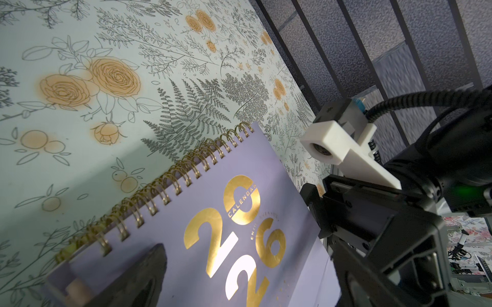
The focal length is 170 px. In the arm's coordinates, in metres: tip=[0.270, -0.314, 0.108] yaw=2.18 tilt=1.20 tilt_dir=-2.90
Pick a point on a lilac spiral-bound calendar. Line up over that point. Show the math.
Lilac spiral-bound calendar: at (236, 230)
Going straight down, the gripper lands at: (204, 256)
Error right in the image ≈ 0.023 m
Error up in the image ≈ 0.018 m
Image right, in the arm's axes = (cos(yaw), sin(yaw)) = (cos(2.18), sin(2.18)) = (-0.572, 0.820)
Image up, in the arm's axes = (-sin(yaw), cos(yaw)) = (-0.820, -0.572)
Move = error right × image right + error up × image up = 0.023 × (-0.572, 0.820) + 0.018 × (-0.820, -0.572) = (-0.028, 0.009) m
Target = tip + move = (0.270, -0.314) + (-0.028, 0.009) = (0.242, -0.305) m
Distance to move = √((-0.028)² + 0.009²) = 0.029 m
Lined up to begin with (within 0.02 m)? 0.029 ≥ 0.02, so no
